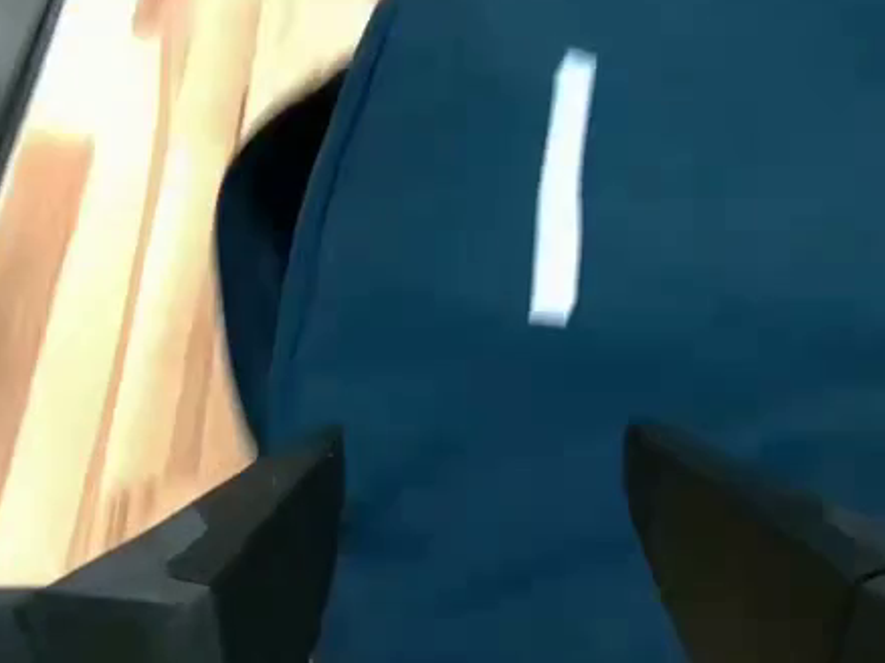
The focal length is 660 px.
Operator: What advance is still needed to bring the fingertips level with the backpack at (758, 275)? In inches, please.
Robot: The backpack at (758, 275) is 4.2 inches ahead.
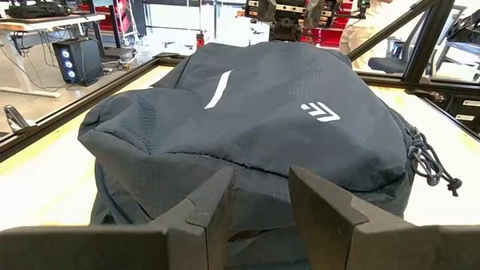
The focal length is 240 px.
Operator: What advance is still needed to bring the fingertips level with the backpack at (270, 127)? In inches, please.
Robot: The backpack at (270, 127) is 2.1 inches ahead.
